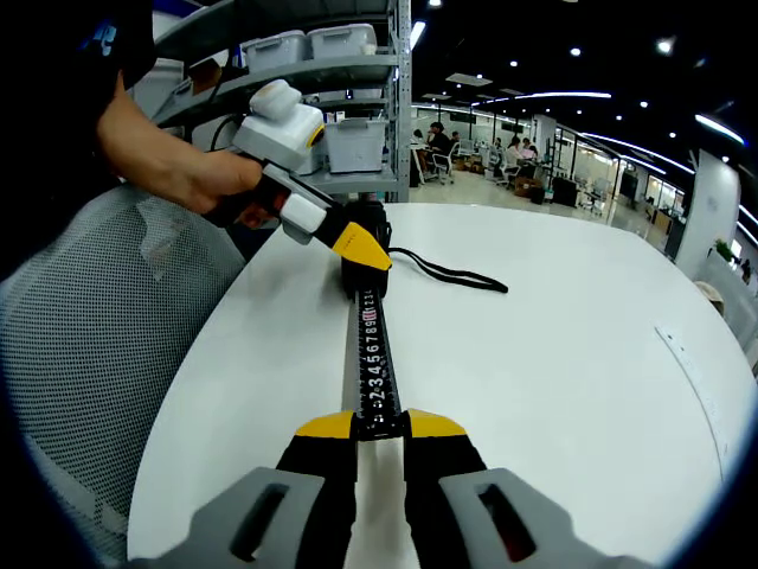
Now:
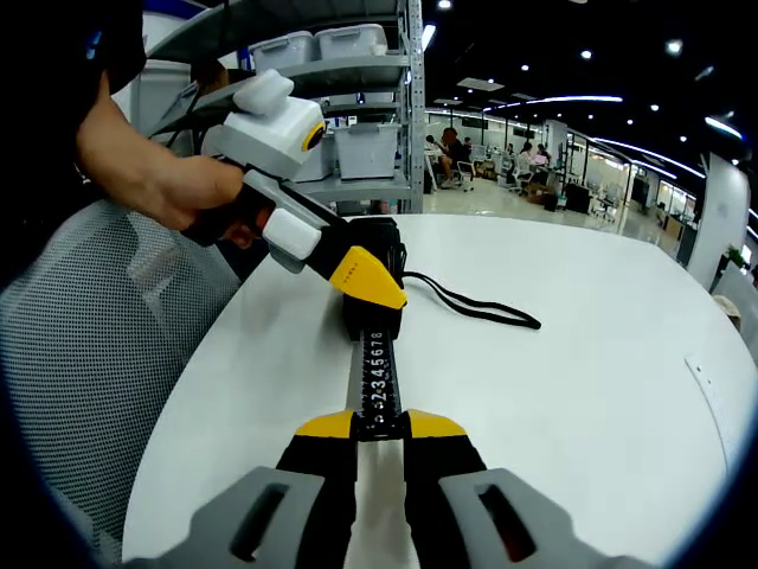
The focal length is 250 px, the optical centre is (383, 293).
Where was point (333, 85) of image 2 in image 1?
[323, 82]
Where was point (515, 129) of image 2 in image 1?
[503, 124]
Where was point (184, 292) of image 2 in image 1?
[193, 270]
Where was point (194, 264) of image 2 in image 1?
[203, 245]
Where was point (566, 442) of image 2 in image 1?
[535, 382]
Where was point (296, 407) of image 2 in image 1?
[302, 353]
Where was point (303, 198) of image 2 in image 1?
[309, 187]
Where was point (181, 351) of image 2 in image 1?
[191, 324]
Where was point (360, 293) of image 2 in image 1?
[356, 257]
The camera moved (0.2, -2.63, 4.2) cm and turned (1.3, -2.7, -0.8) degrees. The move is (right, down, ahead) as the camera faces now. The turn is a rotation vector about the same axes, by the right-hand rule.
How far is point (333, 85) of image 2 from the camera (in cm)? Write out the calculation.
Match in image 1: (323, 82)
Lens distortion: too large to triangulate
Depth: about 98.0 cm
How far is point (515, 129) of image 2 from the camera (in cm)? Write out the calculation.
Match in image 1: (503, 124)
Lens distortion: too large to triangulate
Depth: about 463.0 cm
